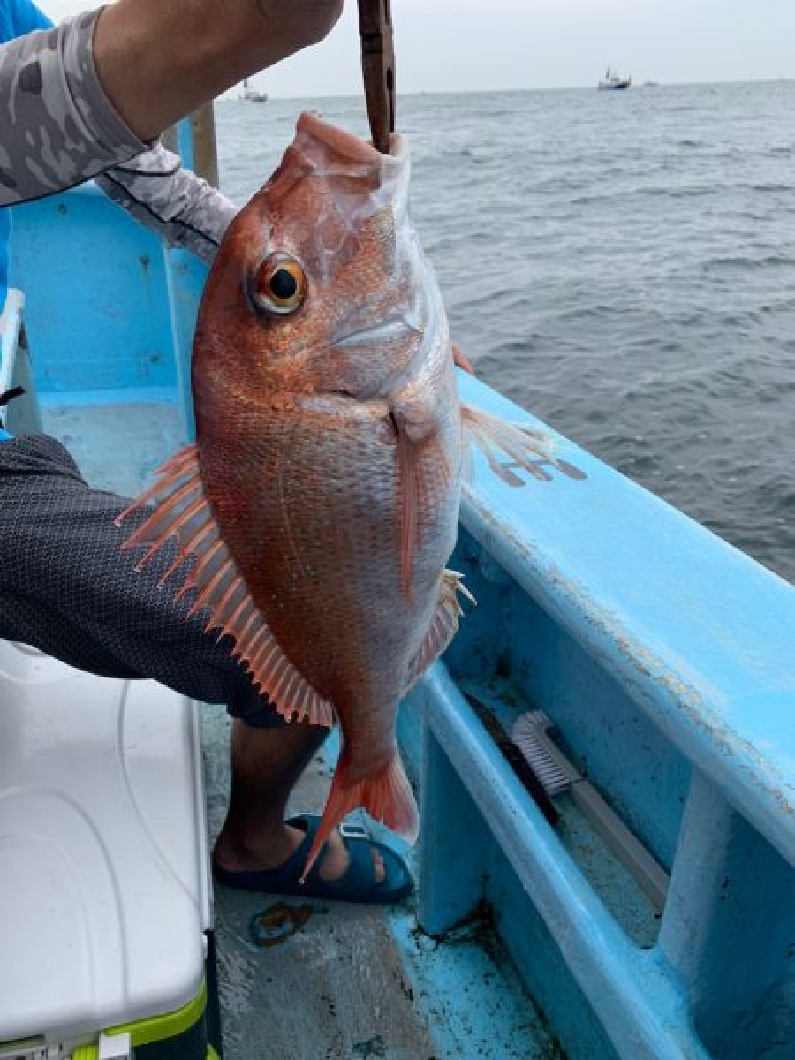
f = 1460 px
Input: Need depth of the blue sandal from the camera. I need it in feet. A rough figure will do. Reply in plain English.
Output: In camera coordinates, the blue sandal has a depth of 6 ft.
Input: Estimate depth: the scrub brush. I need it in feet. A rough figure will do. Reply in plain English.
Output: The scrub brush appears at a camera distance of 5 ft.
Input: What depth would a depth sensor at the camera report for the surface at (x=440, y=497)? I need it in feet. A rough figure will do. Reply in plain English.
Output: The distance from the camera to the surface at (x=440, y=497) is 4 ft.
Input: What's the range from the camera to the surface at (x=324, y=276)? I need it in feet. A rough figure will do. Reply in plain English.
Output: The camera depth at the surface at (x=324, y=276) is 4 ft.
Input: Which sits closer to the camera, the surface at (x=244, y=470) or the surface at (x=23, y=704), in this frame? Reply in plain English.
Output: Of the two, the surface at (x=244, y=470) and the surface at (x=23, y=704), the one nearest the camera is the surface at (x=244, y=470).
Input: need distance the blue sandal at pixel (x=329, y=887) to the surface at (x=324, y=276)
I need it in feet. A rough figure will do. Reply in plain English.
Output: distance from the blue sandal at pixel (x=329, y=887) to the surface at (x=324, y=276) is roughly 3 ft
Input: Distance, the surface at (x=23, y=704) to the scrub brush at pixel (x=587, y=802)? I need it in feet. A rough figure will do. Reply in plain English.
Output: The estimated distance from the scrub brush at pixel (x=587, y=802) to the surface at (x=23, y=704) is 2 ft.
